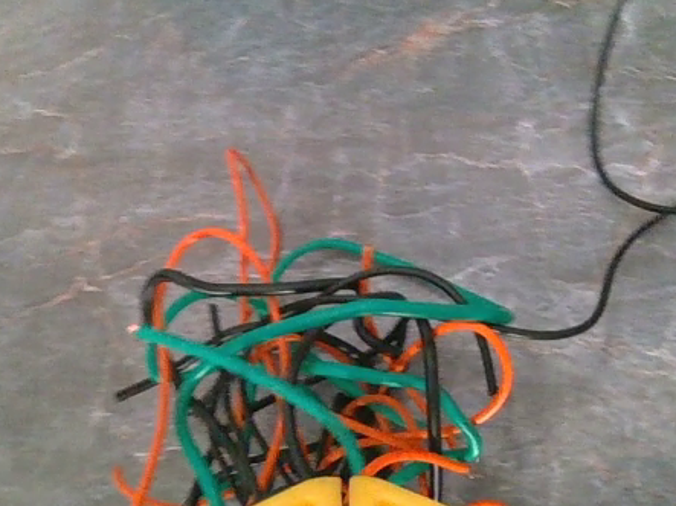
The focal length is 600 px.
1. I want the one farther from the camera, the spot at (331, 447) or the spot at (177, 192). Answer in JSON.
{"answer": "spot at (177, 192)"}
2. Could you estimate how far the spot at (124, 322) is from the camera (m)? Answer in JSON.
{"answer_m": 0.207}
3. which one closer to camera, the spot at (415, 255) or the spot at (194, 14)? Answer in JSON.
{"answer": "spot at (415, 255)"}
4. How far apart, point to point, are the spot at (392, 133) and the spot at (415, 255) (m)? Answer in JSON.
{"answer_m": 0.043}
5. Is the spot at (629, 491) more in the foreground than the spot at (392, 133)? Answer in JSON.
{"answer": true}
